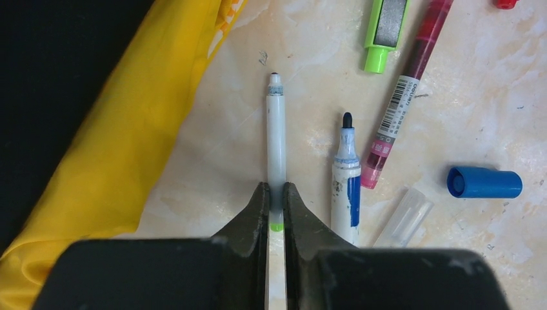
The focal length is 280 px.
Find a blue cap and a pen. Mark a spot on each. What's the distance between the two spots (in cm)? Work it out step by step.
Blue cap: pixel (473, 182), depth ~ 14.2 cm
Pen: pixel (346, 166), depth ~ 13.8 cm
Offset in the image plane ~ 6.8 cm
Depth offset = 14.2 - 13.8 = 0.4 cm
Straight-line distance = sqrt(offset in the image plane**2 + depth offset**2) = sqrt(6.8**2 + 0.4**2) = 6.8 cm
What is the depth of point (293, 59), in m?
0.136
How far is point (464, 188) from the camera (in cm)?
14.3
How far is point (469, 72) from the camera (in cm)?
14.0
